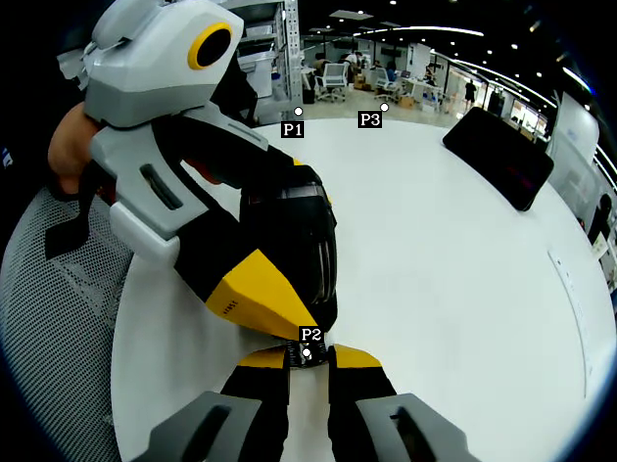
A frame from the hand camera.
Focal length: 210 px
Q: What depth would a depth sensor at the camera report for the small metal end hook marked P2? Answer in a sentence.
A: The small metal end hook marked P2 sits about 10.2cm away.
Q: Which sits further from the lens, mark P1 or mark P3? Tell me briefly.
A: Looks like mark P3.
